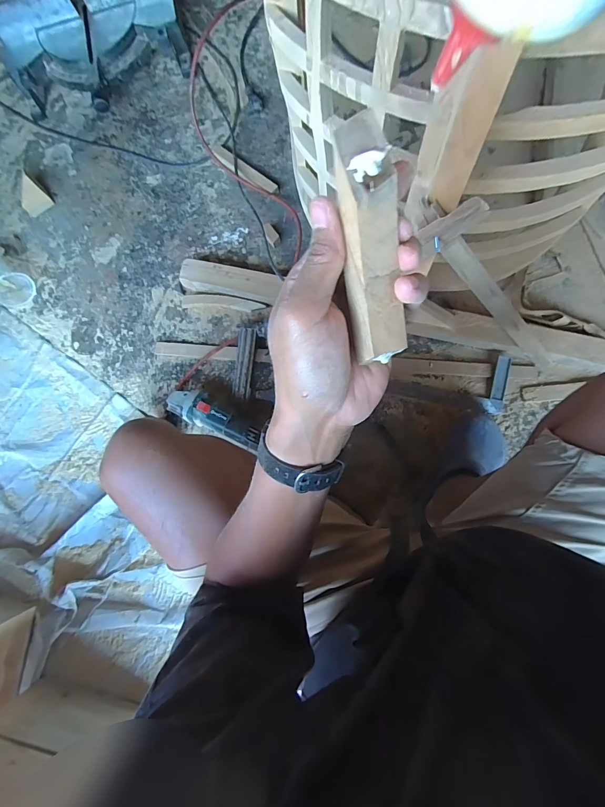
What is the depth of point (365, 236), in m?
0.18
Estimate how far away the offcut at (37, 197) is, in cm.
90.5
